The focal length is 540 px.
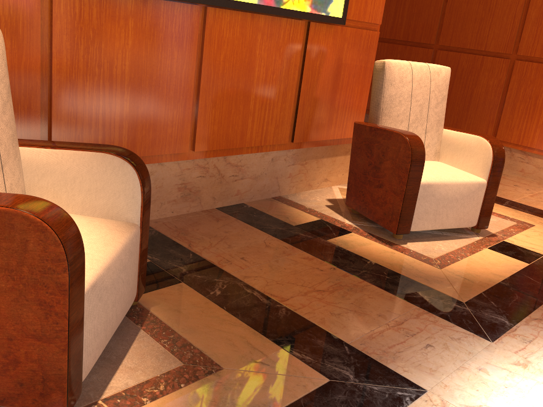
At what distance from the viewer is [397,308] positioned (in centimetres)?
232

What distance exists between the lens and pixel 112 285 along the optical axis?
164 centimetres

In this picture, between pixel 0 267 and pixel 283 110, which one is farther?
pixel 283 110

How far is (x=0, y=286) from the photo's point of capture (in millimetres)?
1307

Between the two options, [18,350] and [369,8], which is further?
[369,8]

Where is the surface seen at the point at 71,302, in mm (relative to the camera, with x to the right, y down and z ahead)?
(-487, 240, 1325)

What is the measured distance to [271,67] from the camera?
10.4 ft

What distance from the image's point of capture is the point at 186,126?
2.85 m

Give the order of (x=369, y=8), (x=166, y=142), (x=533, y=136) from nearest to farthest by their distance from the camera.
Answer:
(x=166, y=142) < (x=369, y=8) < (x=533, y=136)

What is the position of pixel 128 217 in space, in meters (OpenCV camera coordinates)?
(-0.50, 0.05, 1.90)

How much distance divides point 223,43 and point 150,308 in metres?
1.49

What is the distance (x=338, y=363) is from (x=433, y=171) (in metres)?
1.64

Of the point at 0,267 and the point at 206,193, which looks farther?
the point at 206,193

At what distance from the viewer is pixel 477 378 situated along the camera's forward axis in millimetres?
1904

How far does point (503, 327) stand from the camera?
7.50ft

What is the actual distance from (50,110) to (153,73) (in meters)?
0.53

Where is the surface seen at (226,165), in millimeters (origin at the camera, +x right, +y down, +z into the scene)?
(-264, -226, 3196)

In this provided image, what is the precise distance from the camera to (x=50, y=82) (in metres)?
2.29

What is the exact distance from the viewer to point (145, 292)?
217cm

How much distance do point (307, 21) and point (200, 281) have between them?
1.80 m

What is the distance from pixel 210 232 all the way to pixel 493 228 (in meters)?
1.89

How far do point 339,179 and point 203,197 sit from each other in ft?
4.24

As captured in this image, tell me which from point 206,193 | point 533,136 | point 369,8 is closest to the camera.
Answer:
point 206,193
